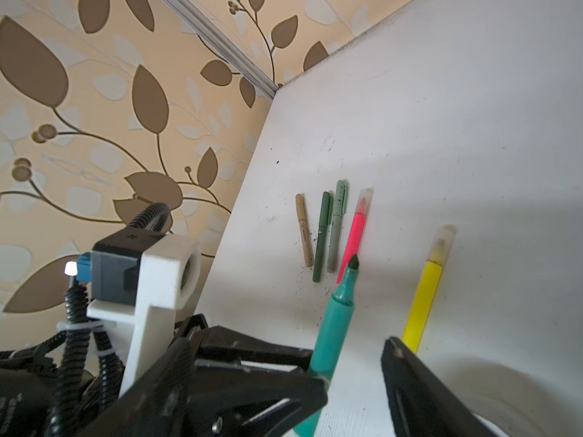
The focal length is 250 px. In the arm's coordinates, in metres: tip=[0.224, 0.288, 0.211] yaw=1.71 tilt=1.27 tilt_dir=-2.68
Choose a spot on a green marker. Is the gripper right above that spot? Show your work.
Green marker: pixel (335, 325)
Spot straight below the gripper: (456, 385)
Error right in the picture ≈ -0.010 m
Error up in the picture ≈ 0.020 m
Picture right, in the arm's axes = (cos(yaw), sin(yaw)) = (cos(1.71), sin(1.71)) = (-0.139, 0.990)
Picture up, in the arm's axes = (-sin(yaw), cos(yaw)) = (-0.990, -0.139)
Move = error right × picture right + error up × picture up = -0.010 × (-0.139, 0.990) + 0.020 × (-0.990, -0.139) = (-0.018, -0.013) m
Goal = tip + move = (0.224, 0.288) + (-0.018, -0.013) = (0.206, 0.275) m
Distance to move = √((-0.018)² + (-0.013)²) = 0.022 m
Lined up (within 0.02 m)? 0.022 ≥ 0.02, so no
